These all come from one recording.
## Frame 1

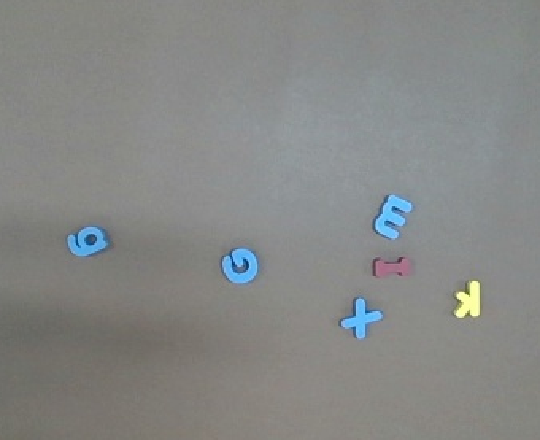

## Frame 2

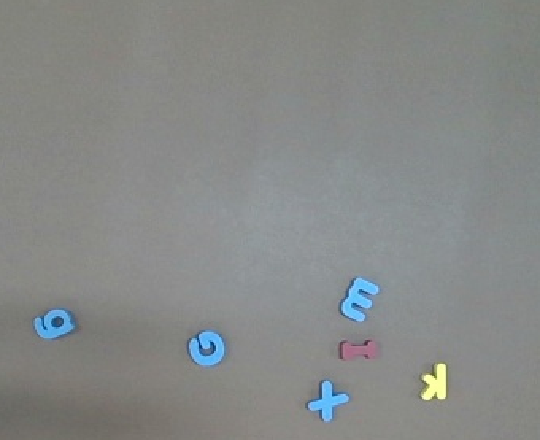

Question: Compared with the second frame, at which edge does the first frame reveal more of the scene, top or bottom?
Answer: Bottom.

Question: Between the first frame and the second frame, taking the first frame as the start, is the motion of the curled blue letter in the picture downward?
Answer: Yes.

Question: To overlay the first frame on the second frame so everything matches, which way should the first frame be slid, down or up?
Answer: Down.

